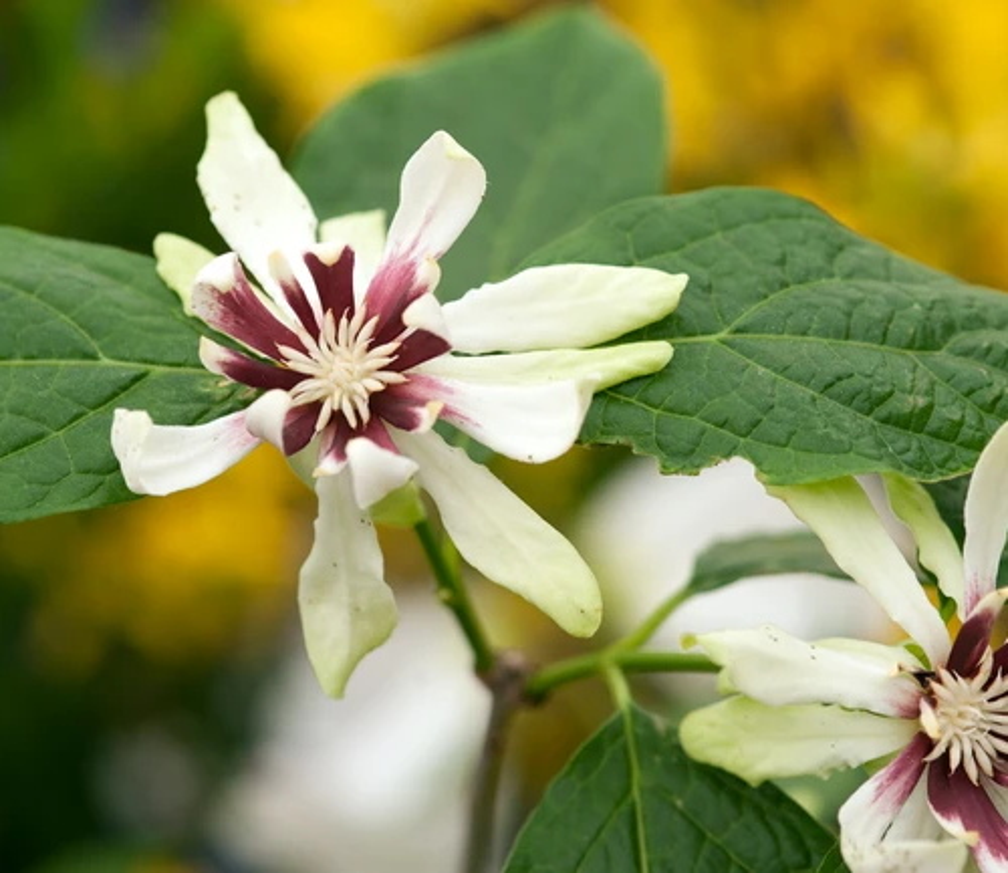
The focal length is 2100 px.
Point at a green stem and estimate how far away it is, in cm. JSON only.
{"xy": [615, 664], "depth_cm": 31.5}
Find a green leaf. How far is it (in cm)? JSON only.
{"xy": [515, 126], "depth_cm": 38.3}
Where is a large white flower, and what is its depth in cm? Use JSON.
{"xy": [388, 378], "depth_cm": 26.8}
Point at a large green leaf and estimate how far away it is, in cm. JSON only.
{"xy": [662, 813], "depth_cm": 29.3}
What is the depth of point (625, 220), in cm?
29.4
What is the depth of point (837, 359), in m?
0.28
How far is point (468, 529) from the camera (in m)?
0.27
